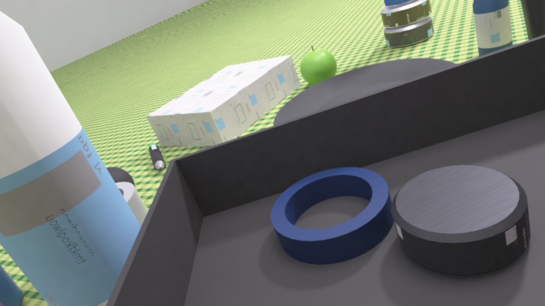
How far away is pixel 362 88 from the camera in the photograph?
0.613m

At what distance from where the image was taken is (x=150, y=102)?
1.055 metres

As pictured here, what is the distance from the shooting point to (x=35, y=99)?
26.3cm

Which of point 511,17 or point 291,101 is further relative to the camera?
point 511,17

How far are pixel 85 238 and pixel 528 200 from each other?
32.0 cm

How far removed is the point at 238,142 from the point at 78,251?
0.175m

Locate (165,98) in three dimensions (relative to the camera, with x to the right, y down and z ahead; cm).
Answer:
(-27.2, -14.0, 104.1)

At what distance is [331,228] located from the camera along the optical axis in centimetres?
31.0

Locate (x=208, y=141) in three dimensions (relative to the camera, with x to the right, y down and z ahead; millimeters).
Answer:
(-96, -18, 620)

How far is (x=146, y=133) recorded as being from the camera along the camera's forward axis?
0.811 meters

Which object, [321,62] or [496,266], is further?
[321,62]

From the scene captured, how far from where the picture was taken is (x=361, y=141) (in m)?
0.407

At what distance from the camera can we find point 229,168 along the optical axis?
0.416 m

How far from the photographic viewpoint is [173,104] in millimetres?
693

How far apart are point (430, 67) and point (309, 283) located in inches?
15.47

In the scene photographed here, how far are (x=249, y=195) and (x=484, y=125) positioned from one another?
245 mm
